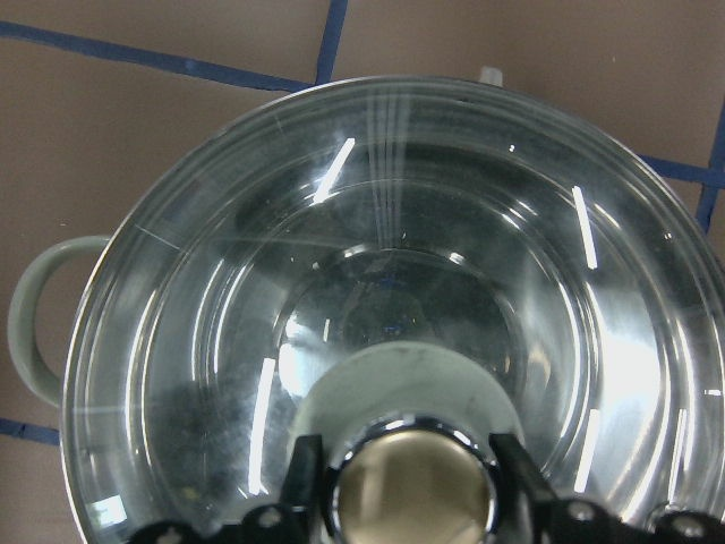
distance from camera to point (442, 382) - 14.5 cm
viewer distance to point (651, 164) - 31.4 cm
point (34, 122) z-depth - 31.5 cm
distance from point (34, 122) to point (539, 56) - 30.4 cm
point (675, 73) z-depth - 31.1 cm
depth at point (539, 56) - 31.1 cm
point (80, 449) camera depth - 18.2 cm
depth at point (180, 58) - 31.1 cm
